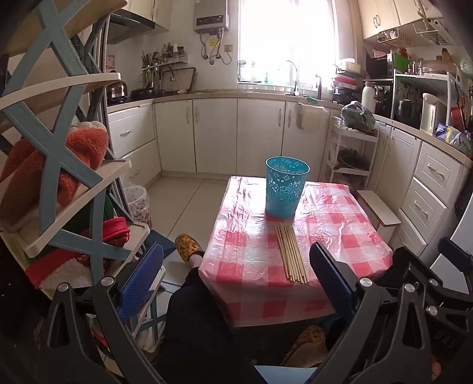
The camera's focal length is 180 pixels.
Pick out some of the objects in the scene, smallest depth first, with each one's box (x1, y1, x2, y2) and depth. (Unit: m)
- wooden chopstick: [275, 224, 308, 283]; 0.371 m
- teal plastic basket: [266, 157, 310, 219]; 0.469 m
- yellow patterned shoe: [175, 234, 204, 263]; 0.849 m
- green plastic bag: [341, 101, 376, 130]; 0.968 m
- white thermos bottle: [361, 82, 376, 113]; 1.064 m
- metal kettle: [106, 70, 128, 100]; 1.120 m

